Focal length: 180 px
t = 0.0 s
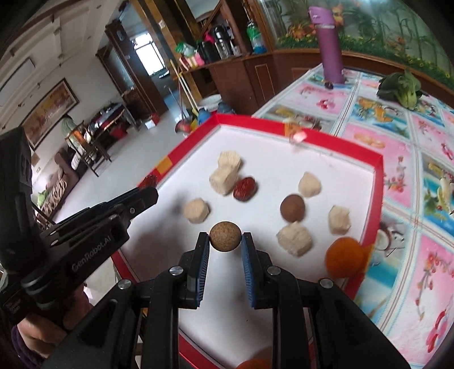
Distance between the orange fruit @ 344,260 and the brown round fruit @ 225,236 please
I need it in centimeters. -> 8.9 cm
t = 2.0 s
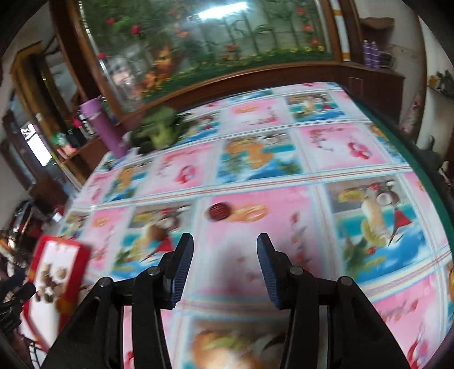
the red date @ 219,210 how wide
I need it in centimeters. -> 3.1 cm
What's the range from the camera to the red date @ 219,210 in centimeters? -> 21.5 cm
